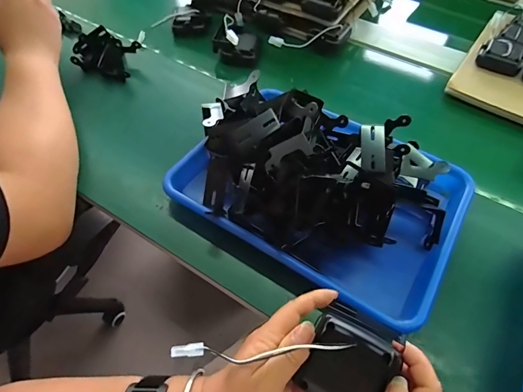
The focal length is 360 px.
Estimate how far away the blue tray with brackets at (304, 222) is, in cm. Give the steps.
Edge pixels: (202, 111), (448, 262)
Actual span ≈ 34.3 cm
Span in pixels = √((448 - 202)² + (262 - 111)²) = 289 px
Depth = focal length · actual span / span in pixels = 360 · 34.3 / 289 = 42.7 cm
